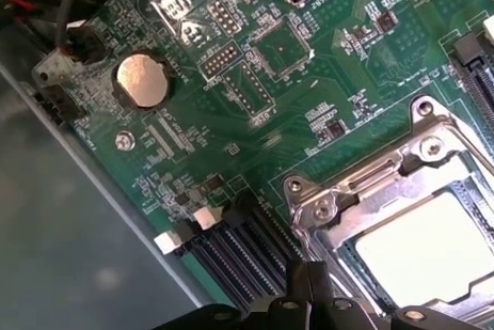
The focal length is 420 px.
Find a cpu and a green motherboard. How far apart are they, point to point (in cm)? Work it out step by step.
Cpu: pixel (427, 250), depth ≈ 15.8 cm
Green motherboard: pixel (253, 53), depth ≈ 15.2 cm
Offset in the image plane ≈ 9.8 cm
Depth offset = 15.8 - 15.2 = 0.6 cm
Distance = sqrt(offset in the image plane^2 + depth offset^2) = sqrt(9.8^2 + 0.6^2) = 9.8 cm
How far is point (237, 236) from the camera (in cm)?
17.2
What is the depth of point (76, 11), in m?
0.156
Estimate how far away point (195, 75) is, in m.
0.157
